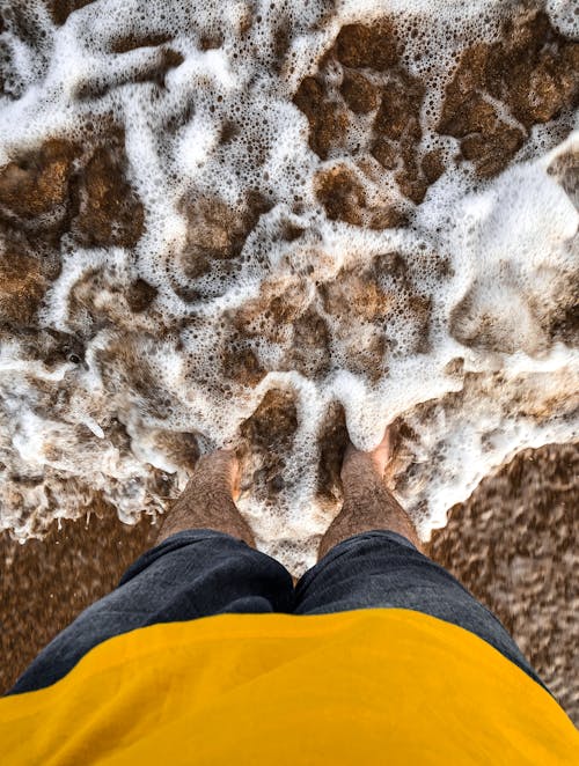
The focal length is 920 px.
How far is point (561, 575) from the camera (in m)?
1.259
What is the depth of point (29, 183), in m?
1.162
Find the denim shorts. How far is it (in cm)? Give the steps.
Position in the image: (268, 589)
Edges: (31, 663), (485, 608)
Apparent span = sqrt((485 - 31)**2 + (663 - 608)**2) = 457 px
Real span ~ 46.0 cm
Distance = focal length * real span / apparent span = 920 * 46.0 / 457 = 92.6 cm
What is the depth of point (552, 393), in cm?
125.1
